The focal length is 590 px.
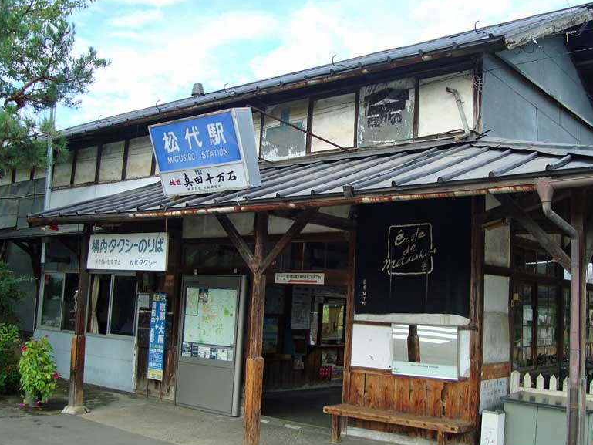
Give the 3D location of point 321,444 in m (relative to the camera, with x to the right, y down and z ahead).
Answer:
(0.36, 3.11, 8.28)

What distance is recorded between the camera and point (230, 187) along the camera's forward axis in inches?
318

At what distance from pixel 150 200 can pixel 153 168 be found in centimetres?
352

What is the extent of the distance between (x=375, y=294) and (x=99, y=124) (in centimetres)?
888

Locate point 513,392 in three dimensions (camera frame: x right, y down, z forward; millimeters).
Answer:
(2951, 2313, 7977)

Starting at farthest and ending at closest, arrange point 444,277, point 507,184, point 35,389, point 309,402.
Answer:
point 309,402 > point 35,389 > point 444,277 > point 507,184

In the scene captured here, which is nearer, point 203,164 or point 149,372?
point 203,164

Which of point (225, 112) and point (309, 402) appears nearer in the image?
point (225, 112)

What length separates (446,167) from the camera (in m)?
6.61

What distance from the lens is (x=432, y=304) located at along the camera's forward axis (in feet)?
25.3

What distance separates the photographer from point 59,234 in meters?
13.9

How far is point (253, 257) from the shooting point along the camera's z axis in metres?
7.71

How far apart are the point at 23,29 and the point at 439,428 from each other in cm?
983

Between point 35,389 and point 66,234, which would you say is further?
point 66,234

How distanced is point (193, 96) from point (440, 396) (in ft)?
32.8

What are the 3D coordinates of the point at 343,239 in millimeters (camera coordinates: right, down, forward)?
(708, 255, 8894)

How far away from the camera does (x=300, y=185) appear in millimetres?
7660

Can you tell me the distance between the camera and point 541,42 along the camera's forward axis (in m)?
10.6

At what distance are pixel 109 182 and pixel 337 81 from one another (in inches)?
259

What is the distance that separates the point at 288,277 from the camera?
9412mm

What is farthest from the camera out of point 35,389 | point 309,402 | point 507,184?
point 309,402

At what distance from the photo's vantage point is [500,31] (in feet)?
28.2

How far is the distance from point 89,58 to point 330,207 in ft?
21.0
